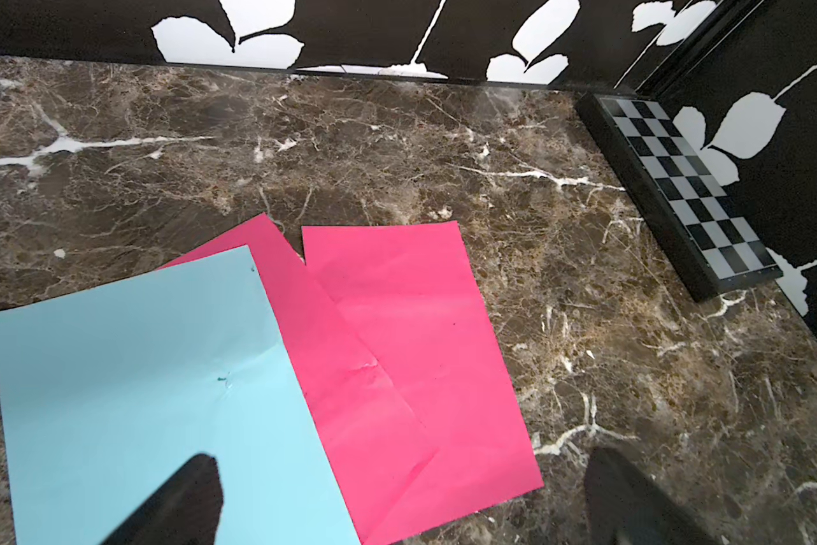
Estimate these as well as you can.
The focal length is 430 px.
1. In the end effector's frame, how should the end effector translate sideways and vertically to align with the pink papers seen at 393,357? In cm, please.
In the gripper's own frame, pointing the fingers straight at the pink papers seen at 393,357 calls for a shift of 0.3 centimetres left and 13.9 centimetres down.
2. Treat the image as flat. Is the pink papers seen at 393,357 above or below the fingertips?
The pink papers seen at 393,357 appears above the fingertips in the image.
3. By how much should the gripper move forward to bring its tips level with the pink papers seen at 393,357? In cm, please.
Depth-wise, along the approach, the pink papers seen at 393,357 lie in front of the fingers by 18.2 centimetres.
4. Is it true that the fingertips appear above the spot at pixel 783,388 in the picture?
No.
